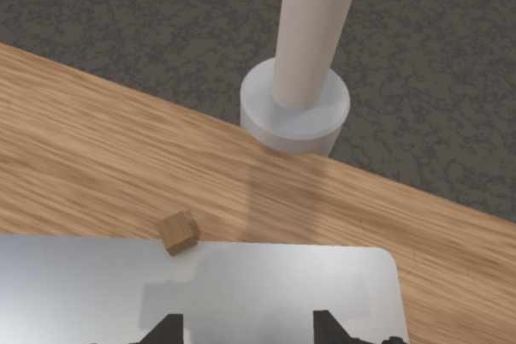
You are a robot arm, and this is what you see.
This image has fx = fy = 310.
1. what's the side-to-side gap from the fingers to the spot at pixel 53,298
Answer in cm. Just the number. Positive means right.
-12.3
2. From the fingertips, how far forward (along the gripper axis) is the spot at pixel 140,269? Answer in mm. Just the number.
55
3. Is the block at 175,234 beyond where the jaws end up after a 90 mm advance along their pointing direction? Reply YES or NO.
NO
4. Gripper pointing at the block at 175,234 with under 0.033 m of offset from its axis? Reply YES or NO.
NO
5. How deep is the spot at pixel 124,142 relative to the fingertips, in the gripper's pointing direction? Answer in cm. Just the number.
9.5
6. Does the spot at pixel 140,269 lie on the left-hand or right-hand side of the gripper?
left
